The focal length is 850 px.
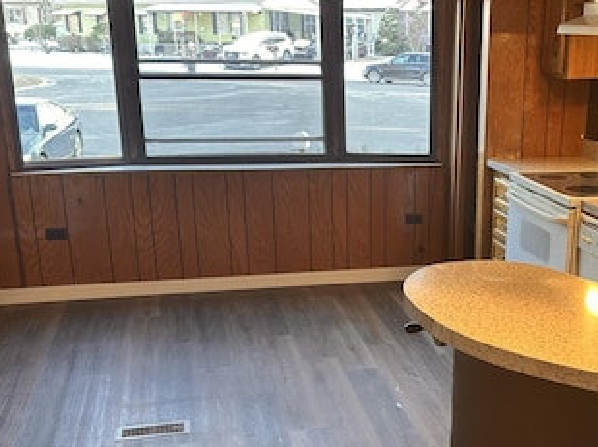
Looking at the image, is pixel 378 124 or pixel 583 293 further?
pixel 378 124

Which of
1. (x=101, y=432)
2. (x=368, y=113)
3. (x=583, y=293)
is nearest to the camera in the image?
(x=583, y=293)

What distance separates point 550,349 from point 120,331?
383 centimetres

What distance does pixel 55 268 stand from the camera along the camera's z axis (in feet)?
18.8

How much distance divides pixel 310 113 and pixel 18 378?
99.2 inches

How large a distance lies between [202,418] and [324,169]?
7.64 ft

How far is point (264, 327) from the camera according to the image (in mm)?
5104

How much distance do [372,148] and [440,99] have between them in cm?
57

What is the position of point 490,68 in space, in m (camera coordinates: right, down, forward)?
(1.11, -0.90, 4.94)

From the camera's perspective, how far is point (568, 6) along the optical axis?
15.9ft

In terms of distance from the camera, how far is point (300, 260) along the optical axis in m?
5.90

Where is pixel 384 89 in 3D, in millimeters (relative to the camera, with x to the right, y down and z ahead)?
(586, -901, 5859)

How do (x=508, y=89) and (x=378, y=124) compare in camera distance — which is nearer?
(x=508, y=89)

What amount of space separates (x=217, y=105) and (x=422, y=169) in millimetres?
1418

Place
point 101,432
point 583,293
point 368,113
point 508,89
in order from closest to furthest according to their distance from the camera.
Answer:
1. point 583,293
2. point 101,432
3. point 508,89
4. point 368,113

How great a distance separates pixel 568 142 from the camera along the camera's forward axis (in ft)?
17.0

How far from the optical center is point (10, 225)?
5.62 metres

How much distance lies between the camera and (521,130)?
16.7 feet

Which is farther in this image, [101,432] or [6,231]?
[6,231]

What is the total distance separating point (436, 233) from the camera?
596 cm

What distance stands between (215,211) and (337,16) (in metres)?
1.50

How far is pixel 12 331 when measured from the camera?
522 cm

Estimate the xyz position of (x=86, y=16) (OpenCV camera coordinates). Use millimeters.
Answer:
(-1264, -1237, 5571)
